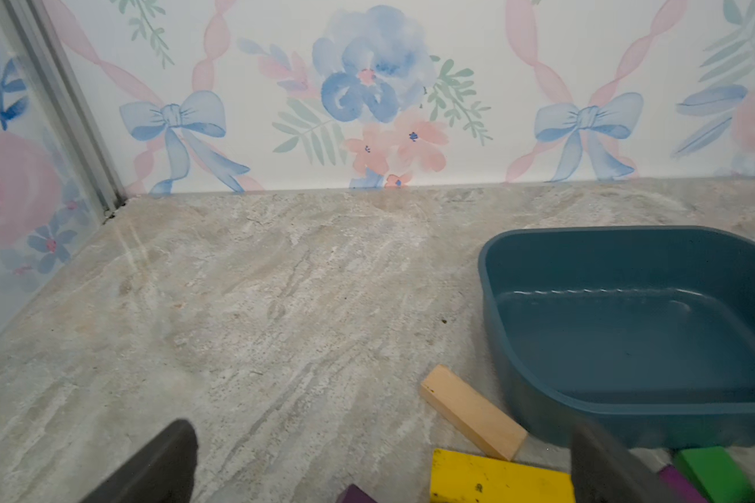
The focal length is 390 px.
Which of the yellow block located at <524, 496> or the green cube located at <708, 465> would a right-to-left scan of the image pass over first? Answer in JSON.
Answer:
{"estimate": "the green cube"}
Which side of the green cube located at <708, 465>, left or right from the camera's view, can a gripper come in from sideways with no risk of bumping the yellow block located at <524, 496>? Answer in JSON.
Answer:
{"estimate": "right"}
